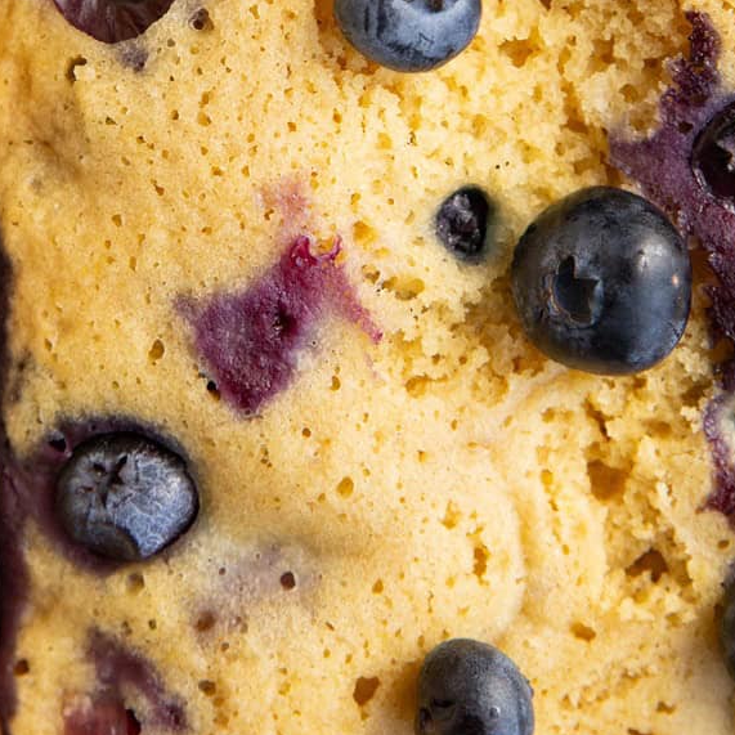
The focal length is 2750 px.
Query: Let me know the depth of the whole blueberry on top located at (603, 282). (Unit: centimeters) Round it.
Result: The depth is 24 centimeters.
